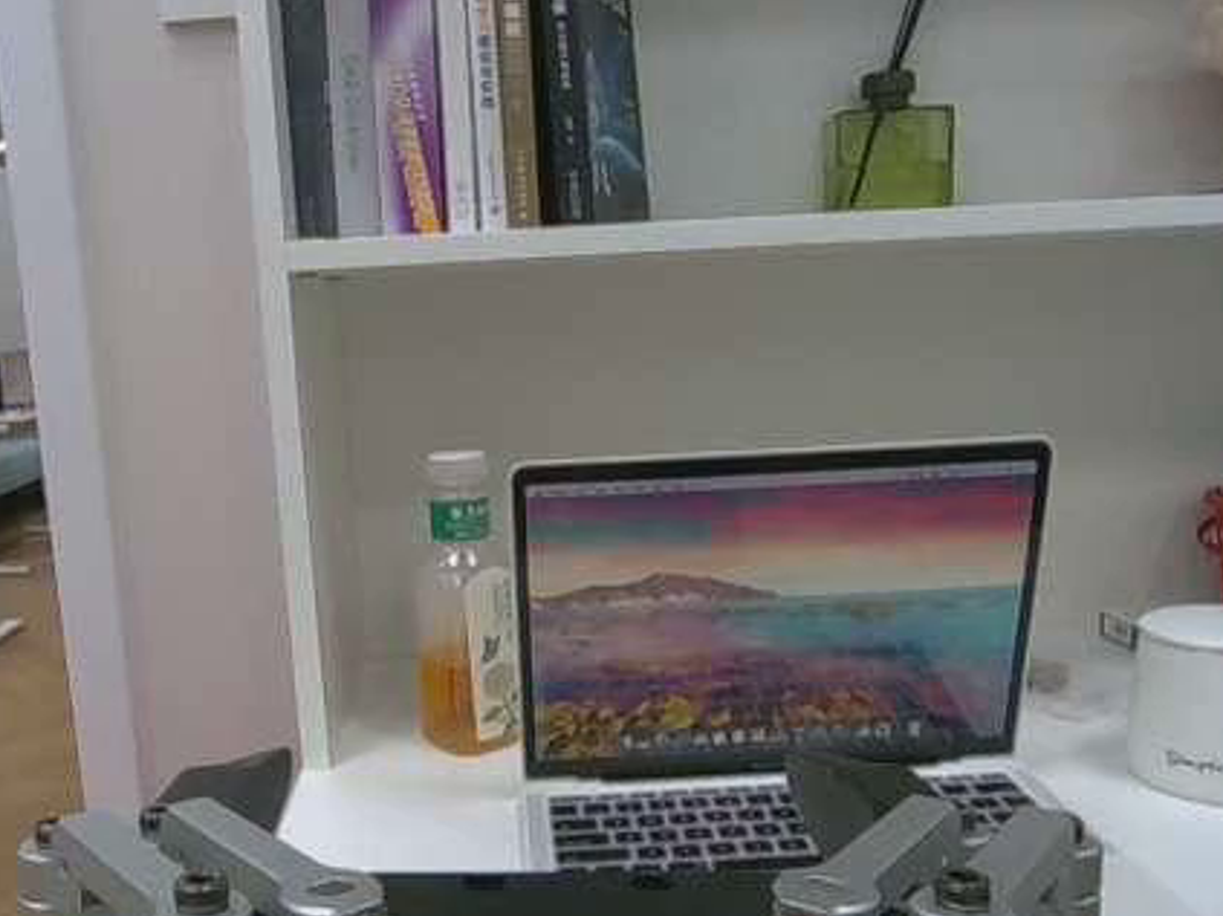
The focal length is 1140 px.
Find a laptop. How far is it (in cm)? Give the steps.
Position in the image: (784, 642)
Opposite edges: (521, 667), (1024, 648)
Span in pixels = sqrt((1024 - 521)**2 + (667 - 648)**2) = 503 px
True span ~ 29.6 cm
Depth = focal length * true span / span in pixels = 1140 * 29.6 / 503 = 67.1 cm
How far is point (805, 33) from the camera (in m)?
0.905
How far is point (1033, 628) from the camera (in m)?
0.972
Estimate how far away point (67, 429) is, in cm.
96.6
